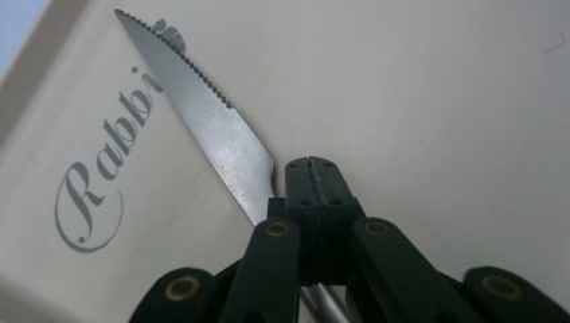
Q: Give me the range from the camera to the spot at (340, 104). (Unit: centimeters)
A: about 12.1 cm
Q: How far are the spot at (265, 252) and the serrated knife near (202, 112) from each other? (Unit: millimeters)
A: about 79 mm
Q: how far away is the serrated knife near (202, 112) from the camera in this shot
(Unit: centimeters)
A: about 12.3 cm
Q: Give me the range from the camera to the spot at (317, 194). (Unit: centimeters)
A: about 8.2 cm
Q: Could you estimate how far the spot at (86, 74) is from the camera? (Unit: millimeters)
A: about 131 mm
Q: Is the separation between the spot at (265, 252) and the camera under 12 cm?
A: yes
